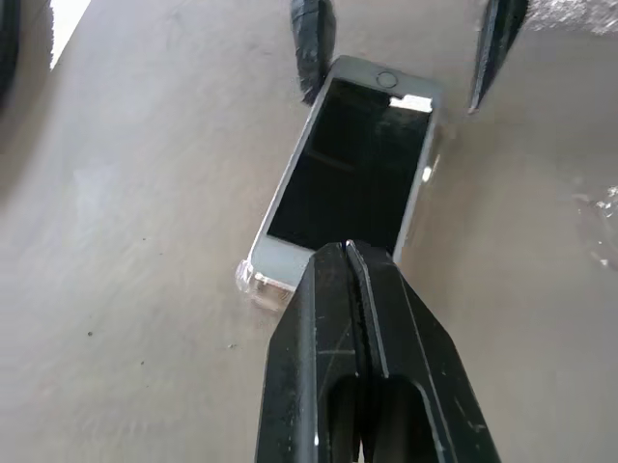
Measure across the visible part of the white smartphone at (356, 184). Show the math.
Physical size ~ 5.4 cm
Endpoints: (288, 163), (413, 203)
Apparent size = sqrt((413 - 288)**2 + (203 - 163)**2) = 131 px
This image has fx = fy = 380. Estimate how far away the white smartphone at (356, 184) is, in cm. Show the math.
Distance = focal length * physical size / apparent size = 380 * 5.4 / 131 = 15.7 cm
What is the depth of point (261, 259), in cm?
14.5
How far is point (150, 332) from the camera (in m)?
0.16
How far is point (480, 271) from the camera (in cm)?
15.9
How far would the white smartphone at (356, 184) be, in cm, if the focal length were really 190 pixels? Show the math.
Distance = focal length * physical size / apparent size = 190 * 5.4 / 131 = 7.8 cm
